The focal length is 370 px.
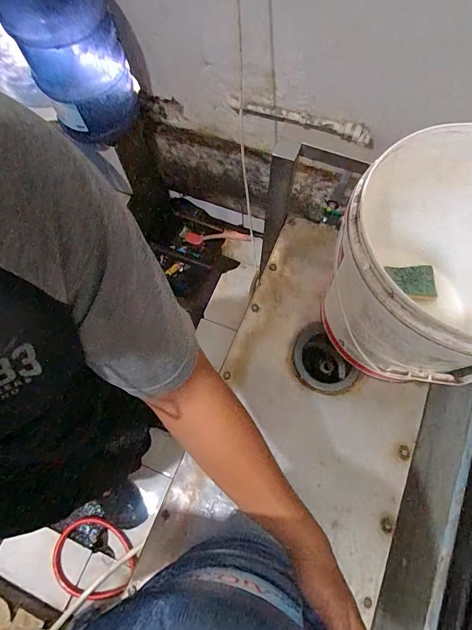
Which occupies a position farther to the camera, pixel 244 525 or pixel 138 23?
pixel 138 23

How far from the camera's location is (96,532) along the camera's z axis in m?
1.224

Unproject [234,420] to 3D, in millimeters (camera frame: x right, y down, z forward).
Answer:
(-2, 120, 417)

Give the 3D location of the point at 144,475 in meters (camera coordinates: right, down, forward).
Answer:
(-0.315, 0.554, 1.266)

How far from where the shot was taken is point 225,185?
1337 millimetres

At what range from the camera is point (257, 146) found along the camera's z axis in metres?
1.147

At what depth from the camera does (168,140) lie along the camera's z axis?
1.250 m

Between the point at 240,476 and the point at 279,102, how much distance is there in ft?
3.183

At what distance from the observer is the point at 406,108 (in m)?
0.869

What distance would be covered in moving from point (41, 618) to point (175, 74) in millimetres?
1645

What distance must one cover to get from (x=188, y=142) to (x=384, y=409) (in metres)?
1.025

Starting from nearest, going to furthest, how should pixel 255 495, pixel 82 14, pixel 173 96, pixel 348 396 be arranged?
1. pixel 255 495
2. pixel 348 396
3. pixel 82 14
4. pixel 173 96

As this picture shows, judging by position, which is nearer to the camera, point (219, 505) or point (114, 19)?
point (219, 505)

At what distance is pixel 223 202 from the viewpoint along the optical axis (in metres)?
1.434

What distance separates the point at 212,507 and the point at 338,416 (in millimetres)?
267

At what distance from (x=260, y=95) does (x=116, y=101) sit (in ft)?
1.331

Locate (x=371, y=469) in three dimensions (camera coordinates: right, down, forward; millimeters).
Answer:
(231, 264, 625)

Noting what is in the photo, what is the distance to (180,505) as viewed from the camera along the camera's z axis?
2.011ft

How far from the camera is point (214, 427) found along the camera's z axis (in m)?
0.410

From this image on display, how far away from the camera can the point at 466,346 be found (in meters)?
0.398

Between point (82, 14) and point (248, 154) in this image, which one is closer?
point (82, 14)

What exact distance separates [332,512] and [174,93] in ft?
3.813

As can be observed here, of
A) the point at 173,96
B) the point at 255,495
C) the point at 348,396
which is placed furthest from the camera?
the point at 173,96
